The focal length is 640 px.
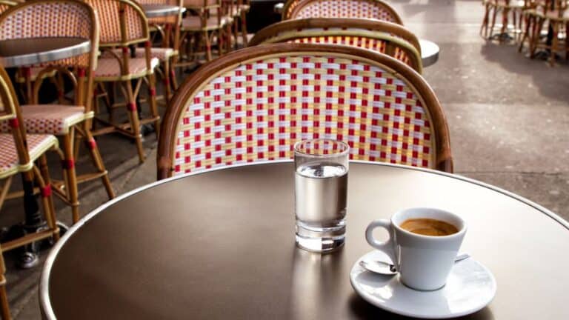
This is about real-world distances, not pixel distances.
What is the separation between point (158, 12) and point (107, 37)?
1.20ft

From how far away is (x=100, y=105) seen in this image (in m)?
4.69

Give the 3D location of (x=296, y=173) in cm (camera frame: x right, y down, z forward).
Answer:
(2, 2, 80)

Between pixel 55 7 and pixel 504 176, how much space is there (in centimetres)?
233

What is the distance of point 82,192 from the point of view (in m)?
3.04

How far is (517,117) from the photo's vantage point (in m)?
4.29

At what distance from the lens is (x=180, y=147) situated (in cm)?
138

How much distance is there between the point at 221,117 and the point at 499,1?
672 cm

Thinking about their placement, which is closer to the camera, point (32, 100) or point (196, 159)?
point (196, 159)

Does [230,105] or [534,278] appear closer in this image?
[534,278]

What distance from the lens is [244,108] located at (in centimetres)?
146

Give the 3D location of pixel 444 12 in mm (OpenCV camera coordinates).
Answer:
(2686, -2463, 10680)

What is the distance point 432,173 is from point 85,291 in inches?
22.6

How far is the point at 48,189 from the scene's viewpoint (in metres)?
2.30

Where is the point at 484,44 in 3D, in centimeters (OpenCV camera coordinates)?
(230, -132, 730)

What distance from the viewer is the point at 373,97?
1458mm

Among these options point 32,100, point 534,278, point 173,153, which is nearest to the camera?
point 534,278

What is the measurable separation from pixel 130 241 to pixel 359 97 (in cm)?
79

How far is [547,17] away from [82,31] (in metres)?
4.53

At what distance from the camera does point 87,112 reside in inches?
104

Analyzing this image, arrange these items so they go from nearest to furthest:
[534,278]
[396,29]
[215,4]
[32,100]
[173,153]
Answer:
[534,278] < [173,153] < [396,29] < [32,100] < [215,4]

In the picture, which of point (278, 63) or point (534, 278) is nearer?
point (534, 278)

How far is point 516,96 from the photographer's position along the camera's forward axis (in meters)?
4.86
